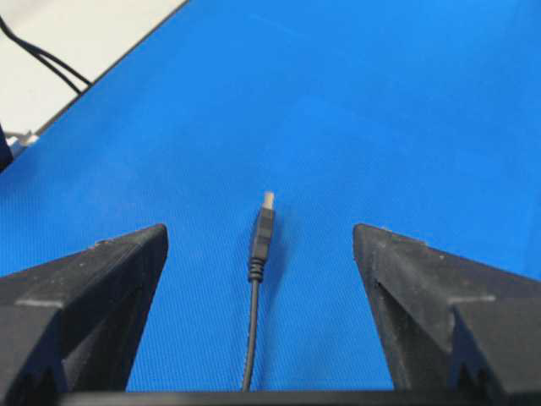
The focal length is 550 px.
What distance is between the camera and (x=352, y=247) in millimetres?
269

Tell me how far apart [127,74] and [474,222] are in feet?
0.690

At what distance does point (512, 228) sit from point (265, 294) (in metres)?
0.139

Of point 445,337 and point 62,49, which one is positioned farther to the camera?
point 62,49

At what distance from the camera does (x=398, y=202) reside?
0.289 metres

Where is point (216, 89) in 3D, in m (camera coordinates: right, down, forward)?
(-0.029, -0.071, 0.322)

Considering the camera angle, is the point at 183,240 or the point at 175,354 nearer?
the point at 175,354

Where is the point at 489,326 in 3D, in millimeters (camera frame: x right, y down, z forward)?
(34, 18, 84)

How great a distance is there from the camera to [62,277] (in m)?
0.105

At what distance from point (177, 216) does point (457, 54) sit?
23.3 cm

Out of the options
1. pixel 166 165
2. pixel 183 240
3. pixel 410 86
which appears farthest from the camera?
pixel 410 86

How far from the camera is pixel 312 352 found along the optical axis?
234mm

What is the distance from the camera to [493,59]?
1.238 ft

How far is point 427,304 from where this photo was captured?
0.338 feet

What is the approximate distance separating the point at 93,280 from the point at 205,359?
5.19 inches

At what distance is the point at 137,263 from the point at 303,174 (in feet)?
0.573

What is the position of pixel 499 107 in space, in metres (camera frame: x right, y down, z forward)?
(0.146, -0.065, 0.347)

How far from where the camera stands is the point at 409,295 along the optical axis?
112mm

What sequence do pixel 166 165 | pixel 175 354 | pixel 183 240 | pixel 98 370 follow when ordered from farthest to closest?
pixel 166 165 > pixel 183 240 > pixel 175 354 > pixel 98 370

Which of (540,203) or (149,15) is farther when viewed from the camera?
(149,15)

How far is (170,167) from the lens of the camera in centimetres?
28.3

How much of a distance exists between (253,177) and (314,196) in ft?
0.109

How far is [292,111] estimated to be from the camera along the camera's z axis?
320mm
